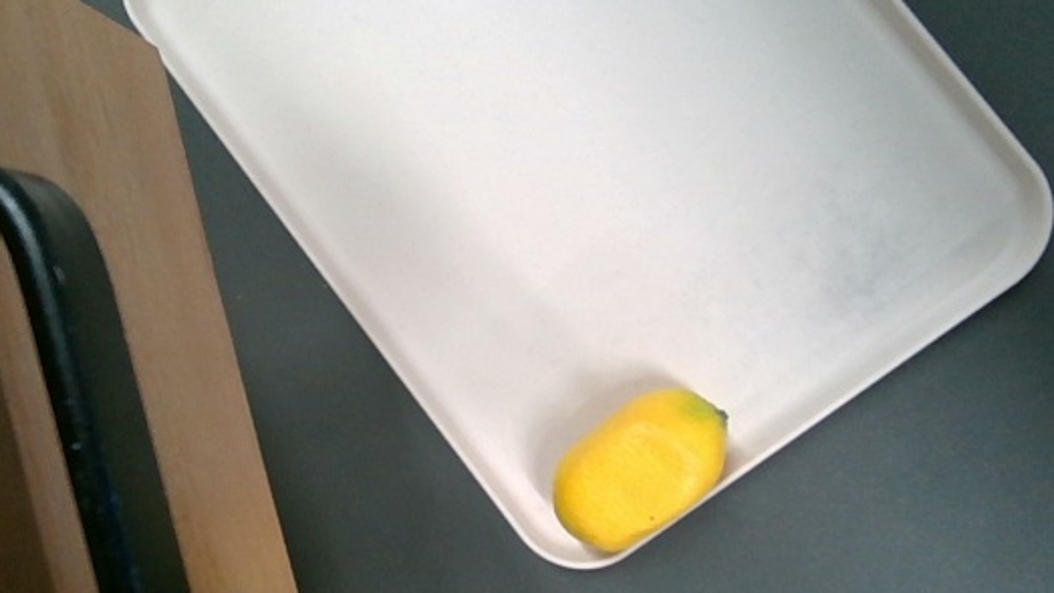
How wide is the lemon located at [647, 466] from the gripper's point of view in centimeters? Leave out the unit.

5.0

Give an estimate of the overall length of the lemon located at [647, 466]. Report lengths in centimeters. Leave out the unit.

8.2

